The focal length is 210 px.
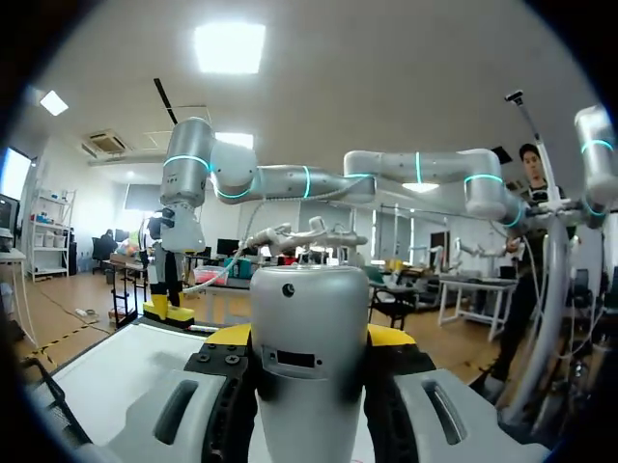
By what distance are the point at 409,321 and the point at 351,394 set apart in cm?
347.0

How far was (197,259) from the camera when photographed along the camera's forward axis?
159.64 inches

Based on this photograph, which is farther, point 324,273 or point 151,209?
point 151,209

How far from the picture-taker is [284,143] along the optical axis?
289.1 cm

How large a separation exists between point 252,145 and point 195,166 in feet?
9.957

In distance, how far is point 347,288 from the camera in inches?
3.01

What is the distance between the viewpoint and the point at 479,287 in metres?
2.154

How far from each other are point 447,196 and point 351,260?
12.112ft

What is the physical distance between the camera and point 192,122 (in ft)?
1.049

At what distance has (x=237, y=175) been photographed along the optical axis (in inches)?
15.10

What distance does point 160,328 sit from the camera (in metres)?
0.385

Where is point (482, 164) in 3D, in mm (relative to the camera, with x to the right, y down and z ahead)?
(440, -195, 372)

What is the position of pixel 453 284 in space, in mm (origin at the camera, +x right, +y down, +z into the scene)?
(2219, 722, 2649)

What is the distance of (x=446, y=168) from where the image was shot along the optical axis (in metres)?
0.445

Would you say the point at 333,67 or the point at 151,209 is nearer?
the point at 333,67

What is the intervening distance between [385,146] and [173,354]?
124.97 inches

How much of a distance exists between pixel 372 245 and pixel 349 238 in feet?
10.137

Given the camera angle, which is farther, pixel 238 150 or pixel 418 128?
pixel 418 128

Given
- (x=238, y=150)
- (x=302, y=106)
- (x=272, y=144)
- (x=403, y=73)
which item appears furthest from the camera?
(x=272, y=144)

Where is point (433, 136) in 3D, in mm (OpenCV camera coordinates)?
(1597, -1372, 2149)

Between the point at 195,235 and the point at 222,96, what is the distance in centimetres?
228.3

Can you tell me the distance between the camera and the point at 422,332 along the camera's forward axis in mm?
2377

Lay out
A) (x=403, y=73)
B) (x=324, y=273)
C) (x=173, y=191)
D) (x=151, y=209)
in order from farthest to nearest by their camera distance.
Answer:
(x=151, y=209) → (x=403, y=73) → (x=173, y=191) → (x=324, y=273)
